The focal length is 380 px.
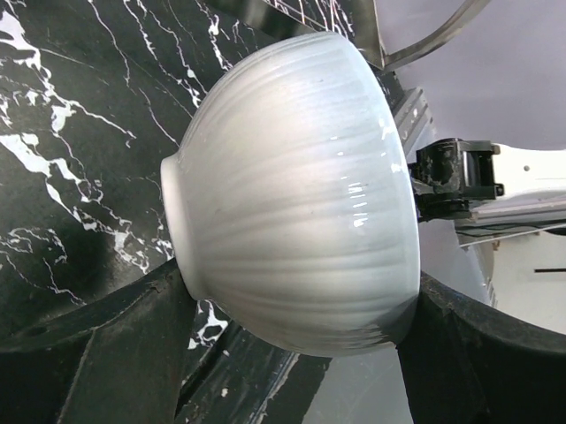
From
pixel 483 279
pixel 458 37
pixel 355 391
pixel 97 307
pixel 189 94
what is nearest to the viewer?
pixel 97 307

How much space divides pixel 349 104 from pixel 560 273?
3.17 m

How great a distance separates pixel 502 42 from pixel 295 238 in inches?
25.61

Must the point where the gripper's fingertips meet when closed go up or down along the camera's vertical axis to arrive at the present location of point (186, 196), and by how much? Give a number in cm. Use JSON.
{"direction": "up", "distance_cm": 2.4}

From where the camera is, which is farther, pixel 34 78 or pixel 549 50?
pixel 549 50

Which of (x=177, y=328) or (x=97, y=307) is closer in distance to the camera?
(x=97, y=307)

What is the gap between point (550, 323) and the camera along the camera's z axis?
2.35 metres

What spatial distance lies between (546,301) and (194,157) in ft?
9.92

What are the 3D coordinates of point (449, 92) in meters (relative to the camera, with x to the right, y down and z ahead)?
(0.296, -0.213, 0.665)

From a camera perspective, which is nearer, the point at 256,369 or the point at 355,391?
the point at 256,369

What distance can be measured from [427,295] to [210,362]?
23.6 cm

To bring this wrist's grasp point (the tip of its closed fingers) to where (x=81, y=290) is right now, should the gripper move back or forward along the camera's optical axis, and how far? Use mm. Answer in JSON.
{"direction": "forward", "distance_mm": 84}

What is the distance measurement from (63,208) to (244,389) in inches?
7.78

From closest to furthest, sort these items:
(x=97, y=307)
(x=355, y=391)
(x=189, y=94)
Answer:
(x=97, y=307), (x=189, y=94), (x=355, y=391)

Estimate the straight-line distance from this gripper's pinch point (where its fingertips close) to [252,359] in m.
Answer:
0.21

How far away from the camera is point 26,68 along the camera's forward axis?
0.746 feet

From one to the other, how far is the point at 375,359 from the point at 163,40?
16.35 inches

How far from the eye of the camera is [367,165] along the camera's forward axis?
93mm

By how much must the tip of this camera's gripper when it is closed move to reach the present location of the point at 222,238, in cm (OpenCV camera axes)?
(-2.1, -1.2, -4.2)

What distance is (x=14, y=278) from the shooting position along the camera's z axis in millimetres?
210

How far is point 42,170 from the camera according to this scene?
0.743 feet

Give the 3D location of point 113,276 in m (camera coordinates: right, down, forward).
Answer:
(-0.108, 0.042, 0.248)

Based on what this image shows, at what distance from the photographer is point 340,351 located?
0.11 meters

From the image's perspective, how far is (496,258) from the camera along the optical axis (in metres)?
2.88

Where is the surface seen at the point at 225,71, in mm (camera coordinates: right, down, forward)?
(-51, -126, 345)

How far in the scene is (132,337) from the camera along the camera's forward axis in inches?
3.48

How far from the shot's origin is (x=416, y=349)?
108mm
